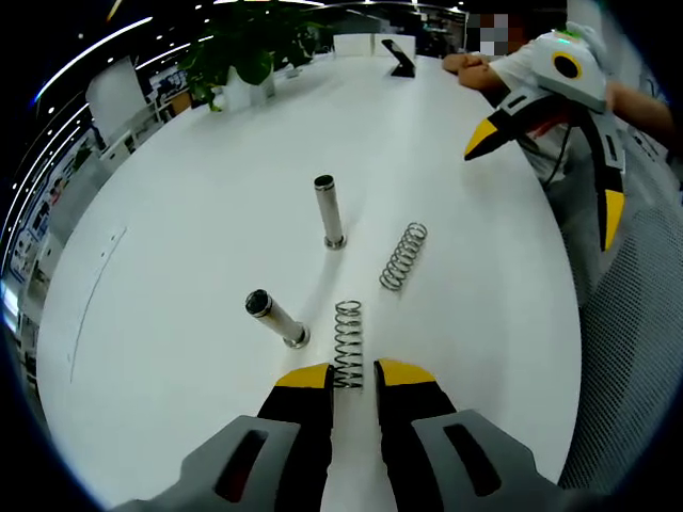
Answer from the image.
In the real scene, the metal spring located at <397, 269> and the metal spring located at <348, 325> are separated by 2.0 in, point to point.
